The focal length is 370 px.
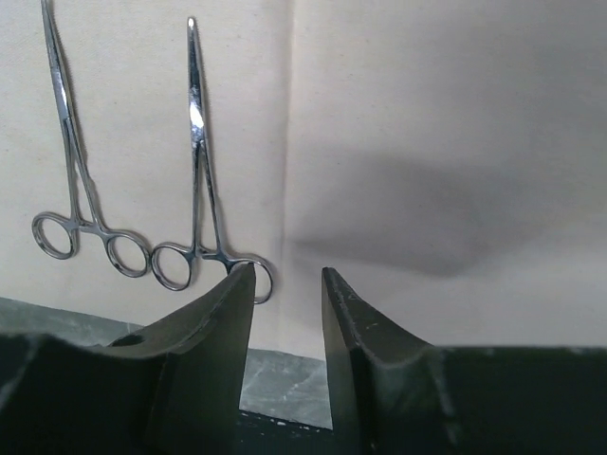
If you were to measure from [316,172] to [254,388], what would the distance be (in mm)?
158

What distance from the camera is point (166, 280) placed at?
7.85 inches

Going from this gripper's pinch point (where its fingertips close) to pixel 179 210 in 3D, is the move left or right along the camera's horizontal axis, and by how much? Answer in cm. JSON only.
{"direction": "left", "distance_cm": 5.1}

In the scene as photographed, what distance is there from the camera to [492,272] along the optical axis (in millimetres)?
161

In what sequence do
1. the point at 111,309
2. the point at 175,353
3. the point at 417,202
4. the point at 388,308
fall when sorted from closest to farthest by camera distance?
the point at 175,353 < the point at 417,202 < the point at 388,308 < the point at 111,309

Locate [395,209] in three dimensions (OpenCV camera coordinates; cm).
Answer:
(3.8, -0.8, 15.4)

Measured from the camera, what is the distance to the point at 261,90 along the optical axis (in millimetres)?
138

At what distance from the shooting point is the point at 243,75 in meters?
0.14

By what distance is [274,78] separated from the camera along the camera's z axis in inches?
5.31

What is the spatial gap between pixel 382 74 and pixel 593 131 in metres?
0.07

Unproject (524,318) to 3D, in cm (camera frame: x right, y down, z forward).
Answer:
(10.4, 4.2, 17.2)

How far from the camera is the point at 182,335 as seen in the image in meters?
0.08

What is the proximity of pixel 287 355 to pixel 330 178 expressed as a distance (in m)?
0.12

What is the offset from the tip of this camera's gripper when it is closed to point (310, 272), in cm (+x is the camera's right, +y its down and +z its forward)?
(1.0, 0.3, 3.0)

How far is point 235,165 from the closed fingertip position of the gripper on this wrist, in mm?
50

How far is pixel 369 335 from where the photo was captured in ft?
0.27

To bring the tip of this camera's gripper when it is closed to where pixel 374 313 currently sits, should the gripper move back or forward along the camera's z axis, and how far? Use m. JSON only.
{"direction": "back", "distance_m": 0.053}

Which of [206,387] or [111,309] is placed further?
[111,309]

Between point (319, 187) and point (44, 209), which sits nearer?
point (319, 187)

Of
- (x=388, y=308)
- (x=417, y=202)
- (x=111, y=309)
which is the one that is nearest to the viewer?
(x=417, y=202)

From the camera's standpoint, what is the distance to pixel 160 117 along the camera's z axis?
150 millimetres

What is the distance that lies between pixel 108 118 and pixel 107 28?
0.04m

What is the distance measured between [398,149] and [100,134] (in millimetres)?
126

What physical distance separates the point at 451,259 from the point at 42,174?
0.640 feet

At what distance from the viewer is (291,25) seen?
12.5cm

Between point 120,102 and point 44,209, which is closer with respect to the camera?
point 120,102

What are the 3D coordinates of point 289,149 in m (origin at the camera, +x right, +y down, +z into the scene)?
(-0.005, -0.032, 0.148)
